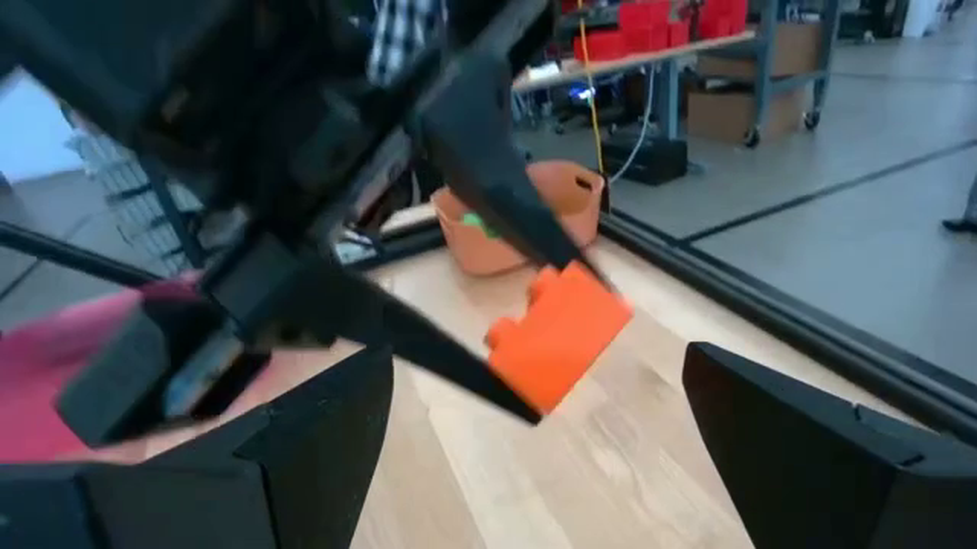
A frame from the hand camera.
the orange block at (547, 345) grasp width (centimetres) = 2.2
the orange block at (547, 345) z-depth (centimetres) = 13.0
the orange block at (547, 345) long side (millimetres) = 37
